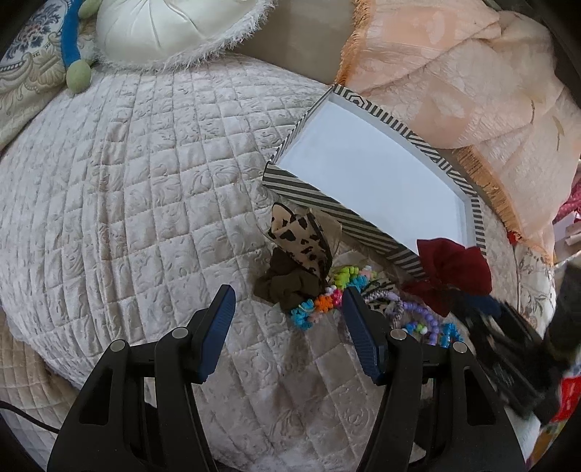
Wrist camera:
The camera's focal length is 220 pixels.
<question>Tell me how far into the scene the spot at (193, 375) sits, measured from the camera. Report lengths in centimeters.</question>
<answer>6.2 centimetres from the camera.</answer>
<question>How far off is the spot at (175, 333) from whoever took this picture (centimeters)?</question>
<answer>It's about 7.3 centimetres away.</answer>
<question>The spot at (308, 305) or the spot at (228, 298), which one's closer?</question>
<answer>The closer one is the spot at (228, 298).</answer>
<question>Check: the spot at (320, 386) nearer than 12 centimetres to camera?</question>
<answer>no</answer>
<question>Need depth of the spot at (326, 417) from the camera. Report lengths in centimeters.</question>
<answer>It's 14.5 centimetres away.</answer>
